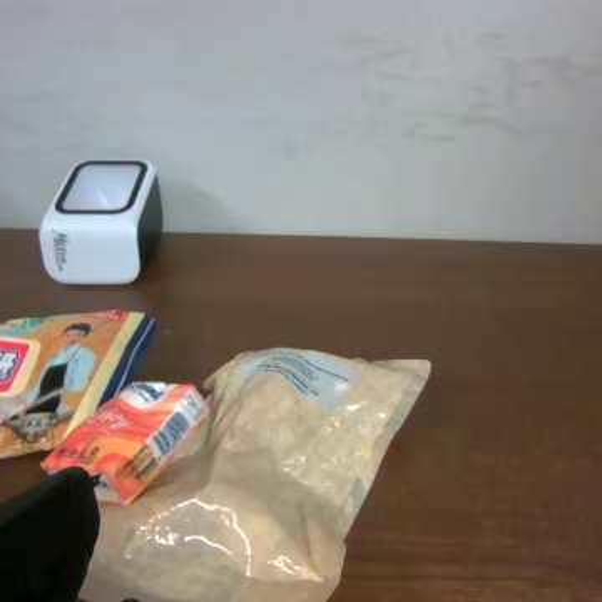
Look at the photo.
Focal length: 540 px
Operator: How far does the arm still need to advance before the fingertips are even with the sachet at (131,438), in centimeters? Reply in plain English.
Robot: Counting only the direction the gripper points, the sachet at (131,438) is ahead of the jaw tips by 15.2 centimeters.
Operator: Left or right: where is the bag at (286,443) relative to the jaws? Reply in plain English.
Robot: The bag at (286,443) is positioned to the gripper's left.
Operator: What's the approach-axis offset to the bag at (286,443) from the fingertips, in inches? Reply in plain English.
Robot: The approach-axis offset between the TCP and the bag at (286,443) is 6.8 inches.
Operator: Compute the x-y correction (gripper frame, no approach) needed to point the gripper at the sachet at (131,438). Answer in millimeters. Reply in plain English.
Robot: The alignment correction needed for the sachet at (131,438) in gripper coordinates is 118 millimeters to the left and 111 millimeters down.
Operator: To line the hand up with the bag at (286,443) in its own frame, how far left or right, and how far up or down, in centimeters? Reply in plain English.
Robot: The alignment correction needed for the bag at (286,443) in gripper coordinates is 4.1 centimeters to the left and 13.1 centimeters down.
